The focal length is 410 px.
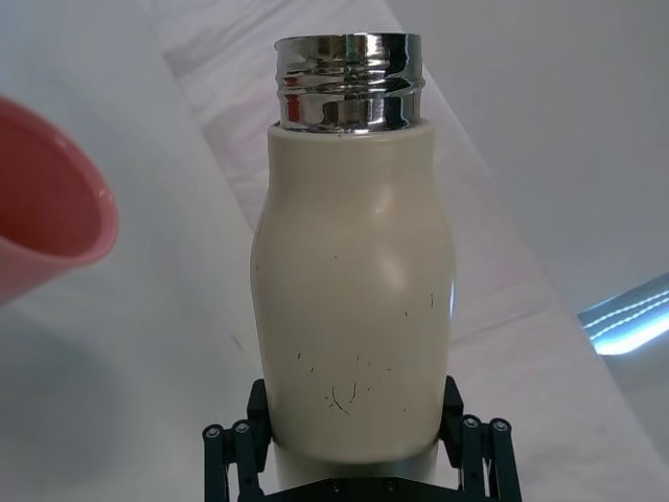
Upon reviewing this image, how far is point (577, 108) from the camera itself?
633mm

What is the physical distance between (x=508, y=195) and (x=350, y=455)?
2.059ft

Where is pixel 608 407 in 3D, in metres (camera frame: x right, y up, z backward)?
(0.329, -0.182, -0.496)

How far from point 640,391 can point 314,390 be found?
0.794 m

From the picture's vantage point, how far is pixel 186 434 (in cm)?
25.7

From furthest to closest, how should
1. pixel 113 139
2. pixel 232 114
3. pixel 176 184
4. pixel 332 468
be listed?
1. pixel 232 114
2. pixel 176 184
3. pixel 113 139
4. pixel 332 468

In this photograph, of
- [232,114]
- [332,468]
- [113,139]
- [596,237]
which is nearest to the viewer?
[332,468]

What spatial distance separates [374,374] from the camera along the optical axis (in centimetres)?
12.5

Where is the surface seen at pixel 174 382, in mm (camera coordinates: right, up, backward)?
(-109, -83, -271)

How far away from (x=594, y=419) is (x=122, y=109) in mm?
635

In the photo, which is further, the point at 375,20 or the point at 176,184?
the point at 375,20

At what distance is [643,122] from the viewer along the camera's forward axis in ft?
2.050

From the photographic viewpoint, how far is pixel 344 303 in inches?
4.46

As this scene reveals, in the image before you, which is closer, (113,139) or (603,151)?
(113,139)

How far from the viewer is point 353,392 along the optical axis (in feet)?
0.418

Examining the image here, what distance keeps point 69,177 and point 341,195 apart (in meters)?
0.124

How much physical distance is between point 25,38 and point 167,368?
283mm

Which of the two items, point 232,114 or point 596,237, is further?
point 596,237

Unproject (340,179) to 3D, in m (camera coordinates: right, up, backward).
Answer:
(0.001, 0.020, -0.106)

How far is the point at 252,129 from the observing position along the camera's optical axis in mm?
611

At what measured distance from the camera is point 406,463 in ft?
0.473

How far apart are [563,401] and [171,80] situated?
0.666 m

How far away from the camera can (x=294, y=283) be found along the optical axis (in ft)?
0.380
